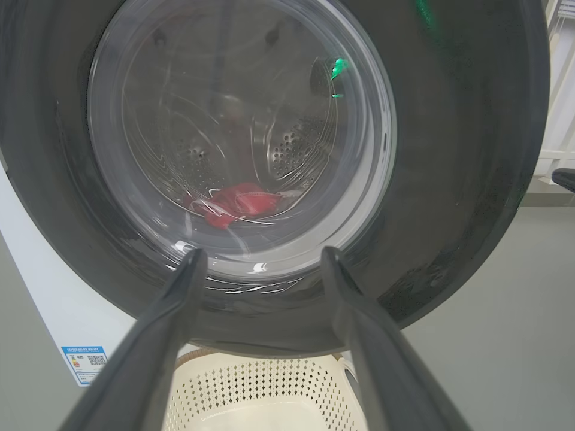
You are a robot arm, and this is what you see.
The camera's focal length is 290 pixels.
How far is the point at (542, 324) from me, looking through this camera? 77.6cm
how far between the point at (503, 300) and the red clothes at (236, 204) 84.2cm
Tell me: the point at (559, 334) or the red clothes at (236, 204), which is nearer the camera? the red clothes at (236, 204)
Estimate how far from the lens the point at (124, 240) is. 35.6cm
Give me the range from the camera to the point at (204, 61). 33.6cm
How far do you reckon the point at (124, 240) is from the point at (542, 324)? 99.9cm
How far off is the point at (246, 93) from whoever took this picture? 36.8cm
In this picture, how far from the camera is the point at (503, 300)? 85.4cm
